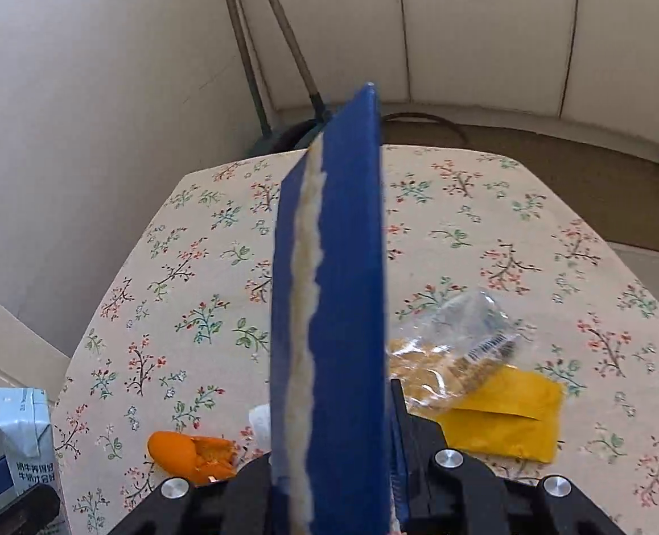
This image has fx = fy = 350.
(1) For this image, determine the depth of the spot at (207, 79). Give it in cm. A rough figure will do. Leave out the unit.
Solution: 67
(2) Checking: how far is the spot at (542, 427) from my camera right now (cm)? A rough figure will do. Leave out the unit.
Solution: 18
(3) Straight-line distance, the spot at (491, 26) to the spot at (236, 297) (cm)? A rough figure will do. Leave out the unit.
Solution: 79
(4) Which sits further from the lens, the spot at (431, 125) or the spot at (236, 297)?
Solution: spot at (431, 125)
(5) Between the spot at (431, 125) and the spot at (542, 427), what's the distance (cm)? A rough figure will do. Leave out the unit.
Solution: 88
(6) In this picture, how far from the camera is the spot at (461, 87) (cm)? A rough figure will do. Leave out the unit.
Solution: 76
